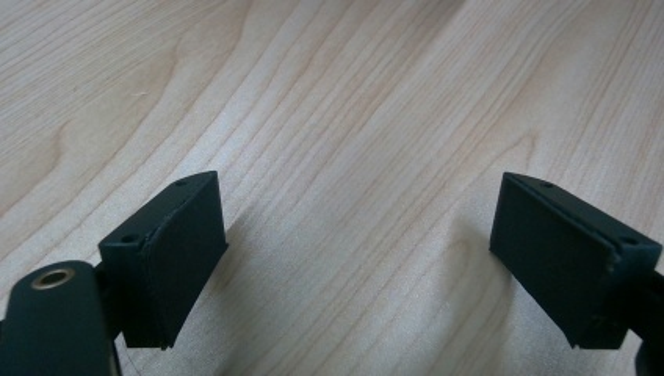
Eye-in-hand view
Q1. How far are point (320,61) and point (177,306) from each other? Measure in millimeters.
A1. 105 millimeters

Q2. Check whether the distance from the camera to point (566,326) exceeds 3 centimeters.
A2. Yes

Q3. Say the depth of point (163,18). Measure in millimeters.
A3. 148 millimeters

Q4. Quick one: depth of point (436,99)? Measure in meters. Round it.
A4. 0.13 meters

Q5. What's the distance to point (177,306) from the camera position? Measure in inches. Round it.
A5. 3 inches

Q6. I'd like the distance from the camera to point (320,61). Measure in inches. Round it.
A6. 5 inches

